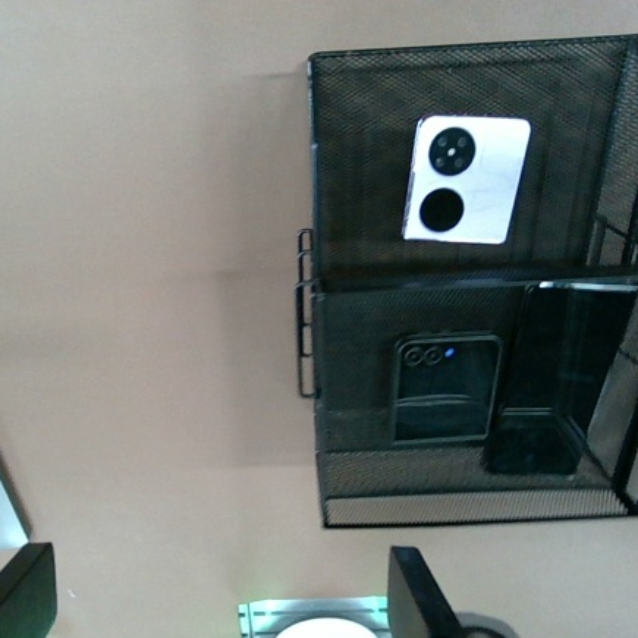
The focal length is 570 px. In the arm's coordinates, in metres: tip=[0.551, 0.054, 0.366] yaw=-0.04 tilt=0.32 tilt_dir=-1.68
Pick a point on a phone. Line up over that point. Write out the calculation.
Phone: pixel (468, 160)
Where the gripper would land: (256, 245)
Gap right in the picture ≈ 0.146 m
Gap up in the picture ≈ 0.080 m
Picture right, in the arm's axes = (cos(yaw), sin(yaw)) = (cos(-0.04), sin(-0.04)) = (0.999, -0.040)
Picture up, in the arm's axes = (-sin(yaw), cos(yaw)) = (0.040, 0.999)
Move = gap right × picture right + gap up × picture up = 0.146 × (0.999, -0.040) + 0.080 × (0.040, 0.999) = (0.149, 0.074) m
New position = tip + move = (0.551, 0.054) + (0.149, 0.074) = (0.700, 0.128) m
Length of the move = √(0.149² + 0.074²) = 0.166 m
Lined up to begin with (within 0.02 m)? 0.166 ≥ 0.02, so no
